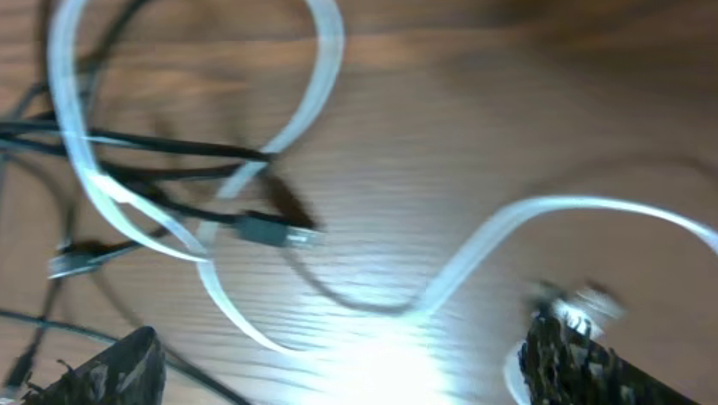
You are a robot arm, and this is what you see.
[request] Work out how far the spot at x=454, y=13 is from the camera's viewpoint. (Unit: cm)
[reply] Estimated at 20.4 centimeters.
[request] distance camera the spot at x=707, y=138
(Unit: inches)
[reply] Roughly 7.4 inches.
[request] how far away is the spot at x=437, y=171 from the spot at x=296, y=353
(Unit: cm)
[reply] Just about 12.2 centimeters.
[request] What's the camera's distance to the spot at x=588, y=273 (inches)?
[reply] I'd estimate 8.1 inches.
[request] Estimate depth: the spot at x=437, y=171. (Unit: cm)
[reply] 21.4 centimeters or so.
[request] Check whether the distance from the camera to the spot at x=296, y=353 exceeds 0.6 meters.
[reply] No
